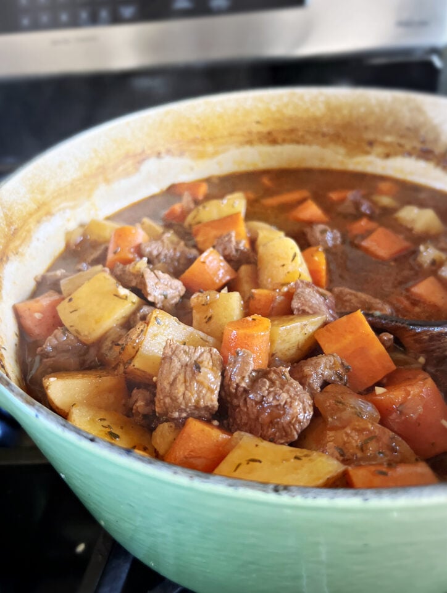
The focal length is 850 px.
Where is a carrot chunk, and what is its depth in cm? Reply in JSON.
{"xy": [390, 476], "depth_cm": 27.5}
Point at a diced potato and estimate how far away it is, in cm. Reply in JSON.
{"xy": [278, 463], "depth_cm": 27.2}
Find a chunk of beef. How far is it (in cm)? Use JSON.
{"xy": [356, 442], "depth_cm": 29.8}
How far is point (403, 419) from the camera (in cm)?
32.1
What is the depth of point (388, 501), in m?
0.22
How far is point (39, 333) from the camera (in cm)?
37.9
